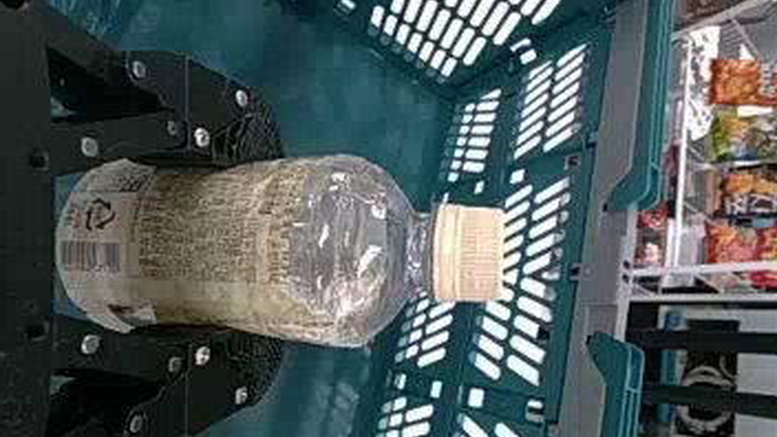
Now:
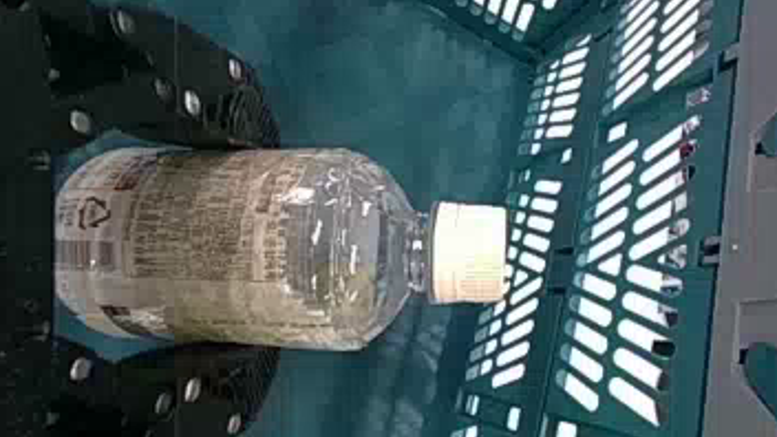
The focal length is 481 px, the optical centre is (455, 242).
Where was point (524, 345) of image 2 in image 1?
[444, 334]
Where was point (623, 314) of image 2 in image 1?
[518, 312]
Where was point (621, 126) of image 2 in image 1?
[520, 172]
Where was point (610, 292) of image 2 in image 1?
[509, 296]
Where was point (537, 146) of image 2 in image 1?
[455, 175]
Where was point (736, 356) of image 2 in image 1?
[584, 339]
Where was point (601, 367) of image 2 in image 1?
[502, 349]
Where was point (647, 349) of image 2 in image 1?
[533, 336]
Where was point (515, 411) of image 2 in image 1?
[437, 383]
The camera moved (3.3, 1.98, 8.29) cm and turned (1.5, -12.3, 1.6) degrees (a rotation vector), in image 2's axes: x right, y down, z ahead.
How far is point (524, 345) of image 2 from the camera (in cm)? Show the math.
Same point in image 1: (444, 334)
Lens distortion: small
With the camera's turn undone = (444, 334) rotated by (-1.5, 12.3, -1.6) degrees = (551, 348)
Parallax in x = 551 - 524 = 27 px
Pixels from centre = 551 - 455 = 96 px
Depth = (focal length · move right - pixels from centre · move ahead) / parallax = (481 · 3.3 - 96 · 8.29) / 27 = (1587.3 - 795.84) / 27 = 791.46 / 27 = 29.3 cm
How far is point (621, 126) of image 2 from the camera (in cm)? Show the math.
Same point in image 1: (520, 172)
Lens distortion: small
With the camera's turn undone = (520, 172) rotated by (-1.5, 12.3, -1.6) degrees = (628, 178)
Parallax in y = 178 - 126 = 52 px
Pixels from centre = 178 - 242 = -64 px
Depth = (focal length · move down - pixels from centre · move ahead) / parallax = (481 · 1.98 - (-64) · 8.29) / 52 = (952.38 - (-530.56)) / 52 = 1482.94 / 52 = 28.5 cm
